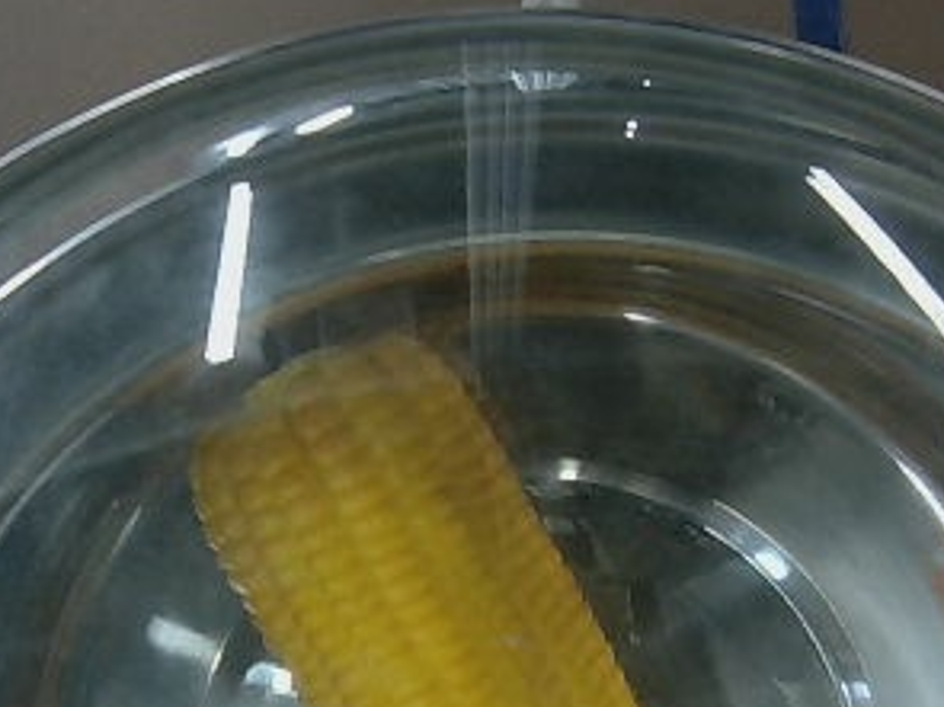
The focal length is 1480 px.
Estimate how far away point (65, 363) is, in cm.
20.7
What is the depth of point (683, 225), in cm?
20.9
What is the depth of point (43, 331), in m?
0.20
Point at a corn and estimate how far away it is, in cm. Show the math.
Location: (372, 529)
Endpoints: (295, 681), (550, 541)
Span in pixels = √((550 − 295)² + (681 − 541)²) = 291 px
Actual span ≈ 4.9 cm
Depth = focal length × actual span ÷ span in pixels = 1480 × 4.9 ÷ 291 = 24.9 cm
